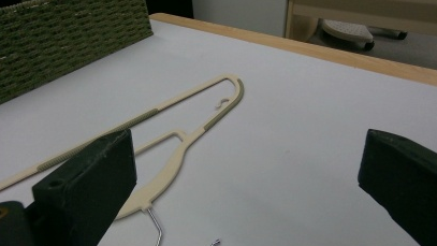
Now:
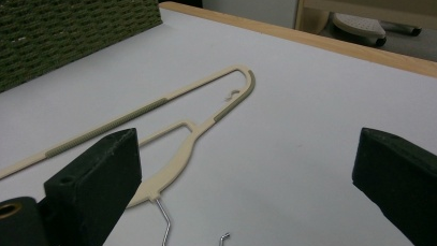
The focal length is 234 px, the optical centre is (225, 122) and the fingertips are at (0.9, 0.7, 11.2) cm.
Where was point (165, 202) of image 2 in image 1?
[157, 211]
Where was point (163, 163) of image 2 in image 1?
[155, 173]
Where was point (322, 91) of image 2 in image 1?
[310, 98]
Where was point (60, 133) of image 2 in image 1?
[52, 147]
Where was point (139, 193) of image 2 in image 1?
[130, 203]
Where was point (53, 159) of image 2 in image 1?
[44, 172]
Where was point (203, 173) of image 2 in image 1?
[194, 181]
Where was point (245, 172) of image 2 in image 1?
[236, 179]
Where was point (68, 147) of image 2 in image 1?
[60, 160]
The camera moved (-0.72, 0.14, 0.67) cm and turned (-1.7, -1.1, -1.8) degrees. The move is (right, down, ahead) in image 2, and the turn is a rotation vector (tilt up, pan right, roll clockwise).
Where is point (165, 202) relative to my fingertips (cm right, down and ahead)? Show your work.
In image 1: (157, 211)
Lens distortion: small
Without the rotation = (157, 211) rotated by (1.7, 1.1, 1.8) degrees = (160, 201)
Shift in x = 160 - 165 = -5 px, too small to triangulate
Estimated depth ≈ 21.1 cm
Right of the camera = (x - centre x) · depth / focal length = (165 - 225) · 21.1 / 234 = -5.4 cm
Down from the camera = (y - centre y) · depth / focal length = (202 - 122) · 21.1 / 234 = 7.2 cm
From the fingertips = (right, down, depth) - fingertips = (-5.4, 7.2, 21.1) - (0.9, 0.7, 11.2) = (-6.3, 6.5, 9.9) cm
Between the fingers? no
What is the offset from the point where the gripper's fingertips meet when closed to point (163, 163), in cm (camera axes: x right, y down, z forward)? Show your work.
In image 1: (155, 173)
Lens distortion: small
Without the rotation = (155, 173) rotated by (1.7, 1.1, 1.8) degrees = (159, 163)
Shift in x = 159 - 163 = -4 px, too small to triangulate
Estimated depth ≈ 24.2 cm
Right of the camera = (x - centre x) · depth / focal length = (163 - 225) · 24.2 / 234 = -6.4 cm
Down from the camera = (y - centre y) · depth / focal length = (163 - 122) · 24.2 / 234 = 4.2 cm
From the fingertips = (right, down, depth) - fingertips = (-6.4, 4.2, 24.2) - (0.9, 0.7, 11.2) = (-7.3, 3.5, 13.0) cm
Between the fingers? no
